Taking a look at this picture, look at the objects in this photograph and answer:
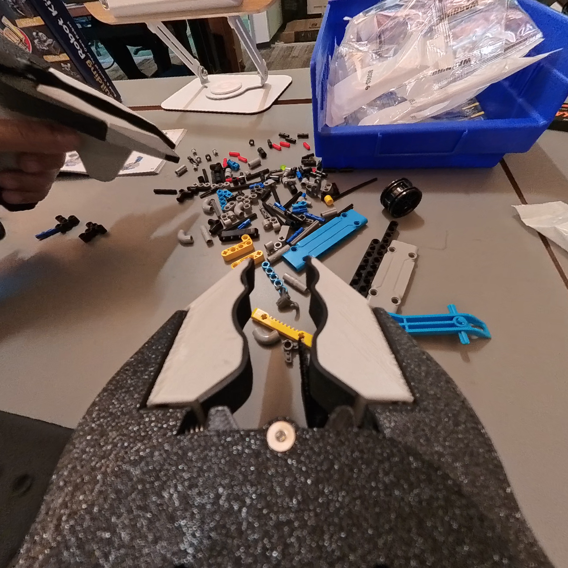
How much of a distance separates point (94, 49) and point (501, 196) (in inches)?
185.05

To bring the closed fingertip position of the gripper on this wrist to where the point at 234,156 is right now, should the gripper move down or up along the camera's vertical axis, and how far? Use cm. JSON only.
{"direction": "up", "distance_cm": 16.3}

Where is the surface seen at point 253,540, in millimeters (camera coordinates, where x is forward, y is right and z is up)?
(38, -5, -41)

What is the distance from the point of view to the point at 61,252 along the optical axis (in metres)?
0.26

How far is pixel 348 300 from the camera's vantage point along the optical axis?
0.10 m

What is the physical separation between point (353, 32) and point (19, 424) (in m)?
0.53

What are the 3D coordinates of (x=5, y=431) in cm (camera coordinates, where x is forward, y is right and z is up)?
(14.8, -17.2, -9.2)

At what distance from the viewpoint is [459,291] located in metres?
0.18

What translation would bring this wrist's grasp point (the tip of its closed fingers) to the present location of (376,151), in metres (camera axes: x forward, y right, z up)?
(0.094, 0.097, 0.121)

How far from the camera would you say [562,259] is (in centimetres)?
19.1

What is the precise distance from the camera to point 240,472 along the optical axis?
4.6 cm

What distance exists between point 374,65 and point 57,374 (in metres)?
0.42

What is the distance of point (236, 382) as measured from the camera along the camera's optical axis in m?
0.07

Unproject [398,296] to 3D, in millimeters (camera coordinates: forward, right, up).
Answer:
(180, 86, -9)

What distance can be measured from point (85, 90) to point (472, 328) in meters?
0.36

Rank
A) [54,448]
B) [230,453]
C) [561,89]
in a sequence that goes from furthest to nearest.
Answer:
1. [561,89]
2. [54,448]
3. [230,453]

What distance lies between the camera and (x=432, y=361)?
7.2cm

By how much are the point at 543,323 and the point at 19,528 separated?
0.33 m

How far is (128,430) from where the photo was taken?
0.06 metres

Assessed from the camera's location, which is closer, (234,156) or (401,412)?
(401,412)

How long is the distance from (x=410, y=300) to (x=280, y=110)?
15.30 inches

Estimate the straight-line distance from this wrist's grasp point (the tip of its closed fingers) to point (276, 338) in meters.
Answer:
0.06

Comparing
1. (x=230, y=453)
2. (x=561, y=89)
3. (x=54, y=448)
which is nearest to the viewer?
(x=230, y=453)

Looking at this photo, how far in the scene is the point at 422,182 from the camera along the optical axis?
261 mm

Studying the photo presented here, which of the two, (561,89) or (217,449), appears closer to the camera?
(217,449)

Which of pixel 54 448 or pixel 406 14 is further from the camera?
pixel 406 14

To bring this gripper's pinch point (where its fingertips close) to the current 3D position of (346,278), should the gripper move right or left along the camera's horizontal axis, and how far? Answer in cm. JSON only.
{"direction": "right", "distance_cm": 5.4}
